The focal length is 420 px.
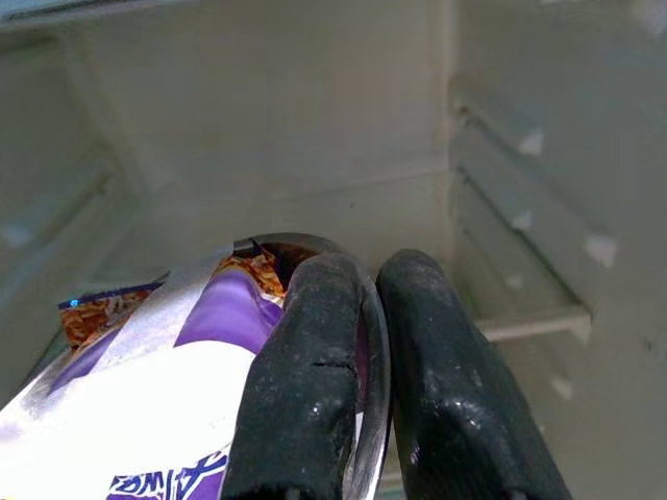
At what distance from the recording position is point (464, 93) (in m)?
0.36

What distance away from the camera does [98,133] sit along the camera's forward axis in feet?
1.33

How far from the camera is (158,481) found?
0.09 metres

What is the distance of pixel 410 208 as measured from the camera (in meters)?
0.46

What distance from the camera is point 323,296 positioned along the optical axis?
0.244 feet

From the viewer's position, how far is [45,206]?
329 mm

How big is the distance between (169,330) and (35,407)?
0.04 m

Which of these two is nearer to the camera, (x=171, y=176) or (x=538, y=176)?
(x=538, y=176)

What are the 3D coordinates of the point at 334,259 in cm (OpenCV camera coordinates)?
(0.0, 0.3, 9.6)

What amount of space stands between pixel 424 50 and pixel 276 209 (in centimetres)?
21.4

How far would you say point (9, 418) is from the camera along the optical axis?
0.379ft

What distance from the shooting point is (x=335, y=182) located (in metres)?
0.44

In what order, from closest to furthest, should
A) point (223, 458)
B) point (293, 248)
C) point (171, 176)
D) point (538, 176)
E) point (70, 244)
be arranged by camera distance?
point (223, 458), point (293, 248), point (538, 176), point (70, 244), point (171, 176)

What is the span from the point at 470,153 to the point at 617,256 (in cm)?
20.1

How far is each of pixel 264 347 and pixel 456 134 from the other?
15.14 inches

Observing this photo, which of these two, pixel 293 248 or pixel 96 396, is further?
pixel 293 248

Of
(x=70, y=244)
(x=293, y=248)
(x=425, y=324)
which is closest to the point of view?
(x=425, y=324)

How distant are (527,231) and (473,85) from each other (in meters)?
0.13

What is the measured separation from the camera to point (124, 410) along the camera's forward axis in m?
0.10

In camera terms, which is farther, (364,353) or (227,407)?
(227,407)

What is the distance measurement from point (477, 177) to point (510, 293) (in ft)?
0.36

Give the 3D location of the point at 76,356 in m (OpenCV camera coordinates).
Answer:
(-0.079, 0.034, 0.129)

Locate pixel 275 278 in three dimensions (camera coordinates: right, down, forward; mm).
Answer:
(-18, 11, 136)
